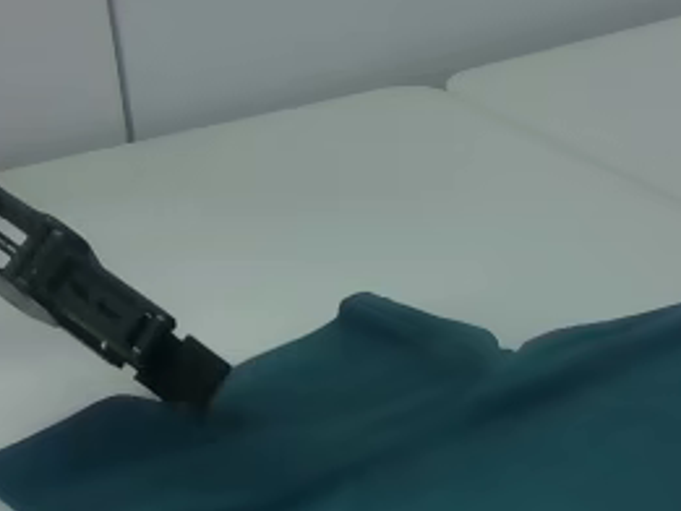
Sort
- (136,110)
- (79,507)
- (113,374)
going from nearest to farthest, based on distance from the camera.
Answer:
(79,507)
(113,374)
(136,110)

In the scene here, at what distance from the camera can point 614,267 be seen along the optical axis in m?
0.674

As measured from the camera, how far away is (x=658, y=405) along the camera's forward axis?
55.8cm

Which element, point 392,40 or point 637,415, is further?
point 392,40

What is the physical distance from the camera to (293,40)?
3.024 ft

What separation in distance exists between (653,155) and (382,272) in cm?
18.0

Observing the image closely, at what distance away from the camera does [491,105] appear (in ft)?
2.925

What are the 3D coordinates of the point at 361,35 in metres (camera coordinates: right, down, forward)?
(0.012, -0.130, 0.940)

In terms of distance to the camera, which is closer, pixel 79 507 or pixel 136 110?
pixel 79 507

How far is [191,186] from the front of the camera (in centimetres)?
81.5

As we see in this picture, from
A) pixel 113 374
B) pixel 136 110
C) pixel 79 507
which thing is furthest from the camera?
pixel 136 110

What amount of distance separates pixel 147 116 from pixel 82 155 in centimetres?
4.5

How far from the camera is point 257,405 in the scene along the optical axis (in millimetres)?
586

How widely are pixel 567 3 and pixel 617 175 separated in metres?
0.249

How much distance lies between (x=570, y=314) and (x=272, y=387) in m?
0.128

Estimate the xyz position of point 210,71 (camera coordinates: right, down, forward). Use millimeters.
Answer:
(-75, -105, 907)

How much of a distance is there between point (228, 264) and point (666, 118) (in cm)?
26.9

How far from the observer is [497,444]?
1.776 ft

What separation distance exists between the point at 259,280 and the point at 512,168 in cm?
16.6

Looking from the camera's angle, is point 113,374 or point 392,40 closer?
point 113,374

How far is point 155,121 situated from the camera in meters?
0.903

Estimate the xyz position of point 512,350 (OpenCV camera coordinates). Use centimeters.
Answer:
(6.6, 3.7, 60.5)

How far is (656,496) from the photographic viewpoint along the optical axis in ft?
1.658
